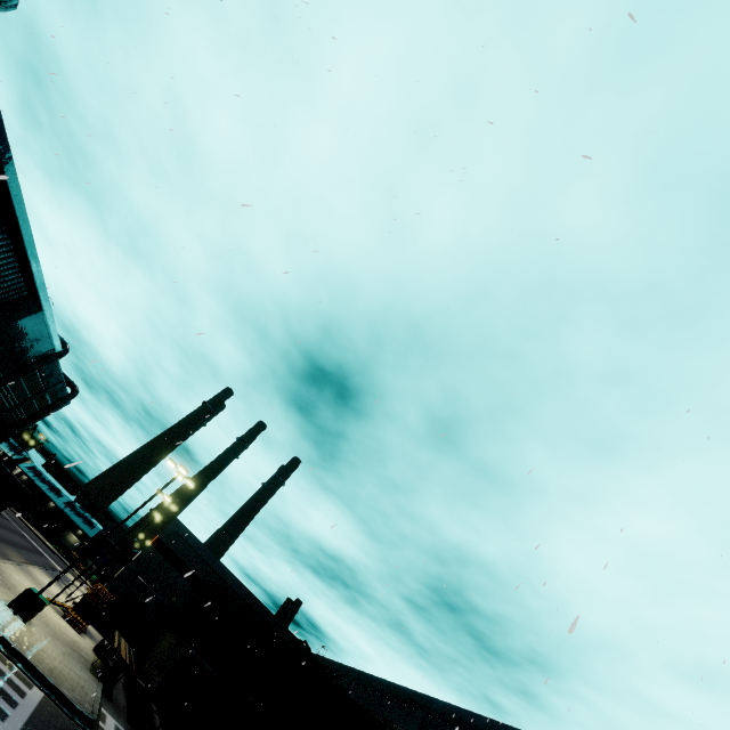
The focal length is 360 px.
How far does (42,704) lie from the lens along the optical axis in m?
13.6

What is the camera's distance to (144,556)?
127ft

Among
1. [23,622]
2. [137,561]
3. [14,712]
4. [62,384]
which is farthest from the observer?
[62,384]

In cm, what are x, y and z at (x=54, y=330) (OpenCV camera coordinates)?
(-384, -43, 450)

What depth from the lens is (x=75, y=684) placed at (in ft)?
56.3

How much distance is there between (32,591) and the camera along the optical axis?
19.2 meters

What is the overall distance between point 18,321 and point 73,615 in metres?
35.0

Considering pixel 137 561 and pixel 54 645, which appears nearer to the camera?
pixel 54 645

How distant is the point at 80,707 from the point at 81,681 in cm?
420

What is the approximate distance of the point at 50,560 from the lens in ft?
184

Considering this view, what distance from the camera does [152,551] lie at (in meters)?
39.3

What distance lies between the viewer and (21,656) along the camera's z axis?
584 inches

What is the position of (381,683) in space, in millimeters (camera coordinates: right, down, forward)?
(1377, 26544, 30391)

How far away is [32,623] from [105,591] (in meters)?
11.9

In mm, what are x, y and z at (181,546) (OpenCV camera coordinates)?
(-20533, 20405, 40938)

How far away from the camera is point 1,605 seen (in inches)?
708

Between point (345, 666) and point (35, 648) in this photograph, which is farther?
point (345, 666)

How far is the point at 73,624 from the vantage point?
27047 millimetres

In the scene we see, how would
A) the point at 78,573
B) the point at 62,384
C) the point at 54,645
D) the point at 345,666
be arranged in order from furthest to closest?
the point at 78,573 > the point at 62,384 > the point at 345,666 > the point at 54,645

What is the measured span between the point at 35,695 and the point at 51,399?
54590 millimetres

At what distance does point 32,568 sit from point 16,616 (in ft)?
70.8

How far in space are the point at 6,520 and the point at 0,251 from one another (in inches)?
2812
